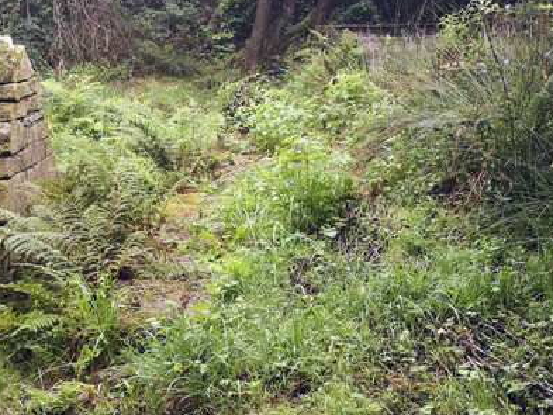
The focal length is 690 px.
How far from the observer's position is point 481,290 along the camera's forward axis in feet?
12.2

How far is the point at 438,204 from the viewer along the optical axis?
16.0ft

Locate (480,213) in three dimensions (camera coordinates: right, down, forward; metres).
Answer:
(1.29, 0.04, 4.43)

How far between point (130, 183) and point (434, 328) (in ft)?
8.51

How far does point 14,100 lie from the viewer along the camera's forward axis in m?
4.75

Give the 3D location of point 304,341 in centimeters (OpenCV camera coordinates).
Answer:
(14, 67, 346)

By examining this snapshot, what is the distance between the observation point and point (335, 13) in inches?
507

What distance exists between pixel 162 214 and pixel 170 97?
5.37 m

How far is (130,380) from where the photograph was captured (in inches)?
135

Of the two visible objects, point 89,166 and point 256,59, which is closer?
point 89,166

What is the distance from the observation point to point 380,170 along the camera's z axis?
534 centimetres

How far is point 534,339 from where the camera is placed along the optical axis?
3289 mm

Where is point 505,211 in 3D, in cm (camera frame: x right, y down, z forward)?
(147, 3, 451)

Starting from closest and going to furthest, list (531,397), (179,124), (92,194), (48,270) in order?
(531,397), (48,270), (92,194), (179,124)

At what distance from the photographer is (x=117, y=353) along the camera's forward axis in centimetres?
386

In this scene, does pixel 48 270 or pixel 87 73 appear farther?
pixel 87 73

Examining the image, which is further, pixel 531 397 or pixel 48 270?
pixel 48 270

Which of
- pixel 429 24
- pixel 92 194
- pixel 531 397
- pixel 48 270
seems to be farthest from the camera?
pixel 429 24

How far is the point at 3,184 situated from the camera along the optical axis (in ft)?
15.1

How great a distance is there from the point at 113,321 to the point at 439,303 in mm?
1786

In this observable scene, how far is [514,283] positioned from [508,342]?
1.56 feet

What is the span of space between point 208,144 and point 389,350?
4403mm

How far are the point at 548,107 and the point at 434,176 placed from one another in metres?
0.89
